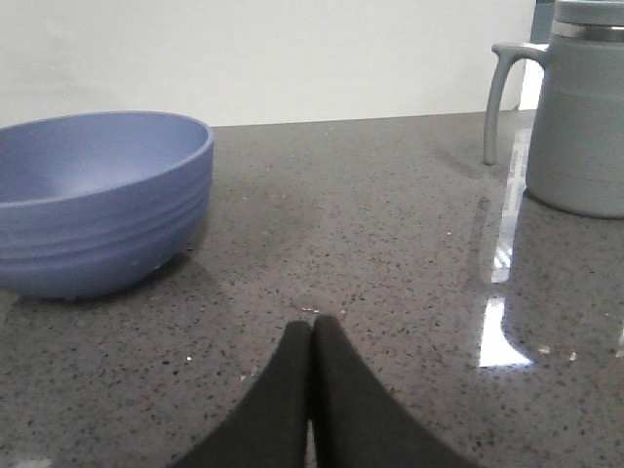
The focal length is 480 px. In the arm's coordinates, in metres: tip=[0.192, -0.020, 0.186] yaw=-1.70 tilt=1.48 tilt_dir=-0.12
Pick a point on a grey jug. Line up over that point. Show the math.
Grey jug: at (580, 108)
Going straight down, the gripper lands: below the picture
Gap right in the picture: about 0.169 m
Gap up in the picture: about 0.207 m
Picture right, in the arm's axes = (cos(yaw), sin(yaw)) = (cos(-1.70), sin(-1.70)) = (-0.129, -0.992)
Picture up, in the arm's axes = (-sin(yaw), cos(yaw)) = (0.992, -0.129)
Move = gap right * picture right + gap up * picture up = 0.169 * (-0.129, -0.992) + 0.207 * (0.992, -0.129) = (0.184, -0.194) m
Target = tip + move = (0.192, -0.020) + (0.184, -0.194) = (0.376, -0.214) m
Distance to move = sqrt(0.184^2 + (-0.194)^2) = 0.267 m
Lined up already (within 0.02 m)? 0.267 >= 0.02, so no
